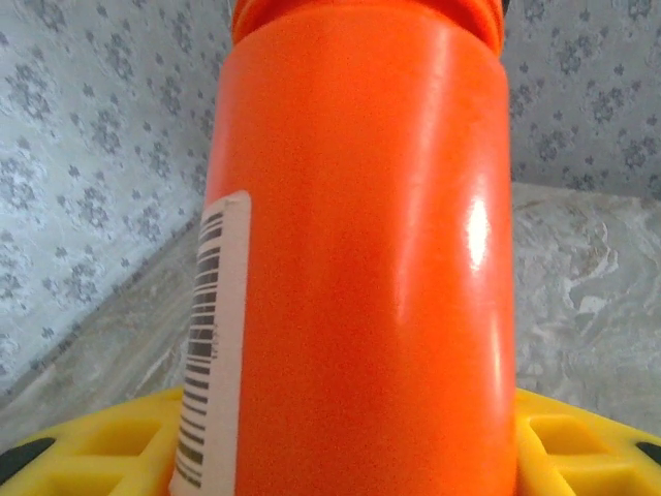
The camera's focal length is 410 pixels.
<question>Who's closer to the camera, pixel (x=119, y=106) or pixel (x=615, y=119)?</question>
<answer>Pixel (x=119, y=106) is in front.</answer>
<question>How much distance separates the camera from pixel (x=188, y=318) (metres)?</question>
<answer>The camera is 0.446 m from pixel (x=188, y=318).</answer>
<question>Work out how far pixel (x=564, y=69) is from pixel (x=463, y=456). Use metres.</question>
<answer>About 0.639 m.</answer>
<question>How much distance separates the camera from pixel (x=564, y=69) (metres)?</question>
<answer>About 0.547 m from the camera.</answer>
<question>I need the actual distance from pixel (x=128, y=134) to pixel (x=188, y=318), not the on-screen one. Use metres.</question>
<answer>roughly 0.235 m</answer>
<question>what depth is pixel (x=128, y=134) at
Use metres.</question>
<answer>Approximately 0.485 m.</answer>
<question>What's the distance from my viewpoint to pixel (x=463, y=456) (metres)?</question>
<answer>0.050 m or so.</answer>
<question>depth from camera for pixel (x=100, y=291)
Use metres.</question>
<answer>Looks like 0.482 m.</answer>
